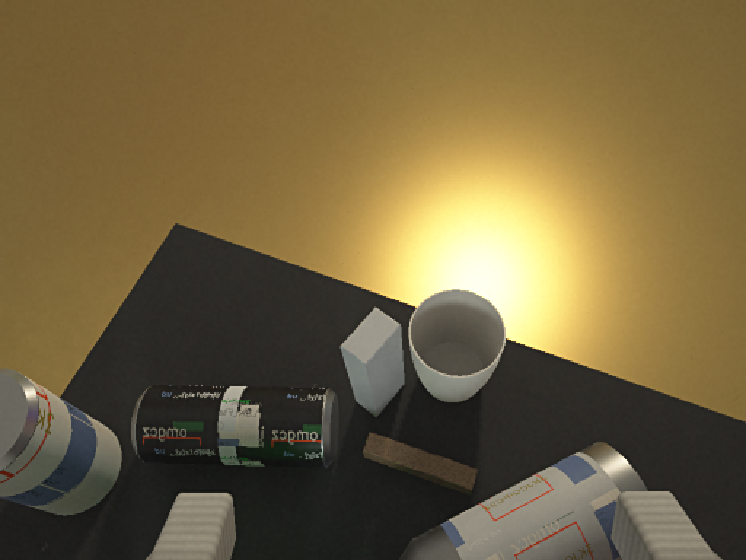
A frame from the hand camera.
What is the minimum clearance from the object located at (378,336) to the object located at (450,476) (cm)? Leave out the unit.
1.6
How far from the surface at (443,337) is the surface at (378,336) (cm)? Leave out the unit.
10.9
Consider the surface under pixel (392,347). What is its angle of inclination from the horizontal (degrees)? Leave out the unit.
90
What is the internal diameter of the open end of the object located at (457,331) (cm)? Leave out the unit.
6.0
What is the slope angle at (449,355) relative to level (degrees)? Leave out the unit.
0
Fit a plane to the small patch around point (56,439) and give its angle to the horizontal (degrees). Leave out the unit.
90
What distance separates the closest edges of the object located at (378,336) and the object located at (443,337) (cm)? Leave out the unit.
0.5
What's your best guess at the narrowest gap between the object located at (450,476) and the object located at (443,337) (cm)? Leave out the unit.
3.9
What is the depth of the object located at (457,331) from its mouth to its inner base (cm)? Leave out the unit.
7.1
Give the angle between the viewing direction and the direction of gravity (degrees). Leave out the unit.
29
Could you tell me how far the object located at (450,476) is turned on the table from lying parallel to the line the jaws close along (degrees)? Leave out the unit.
20
